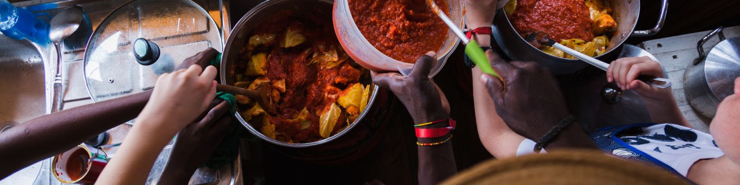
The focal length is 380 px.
### I'm wondering whether the metal pot with red sauce located at (x=299, y=79) is less wide than 20 centimeters.
Nope

### Compute the depth of the metal pot with red sauce located at (x=299, y=79) in camera coordinates. Round it.
About 77 centimeters

### I want to know how far the metal ladle located at (x=590, y=60) is from the camera. Round it.
About 66 centimeters

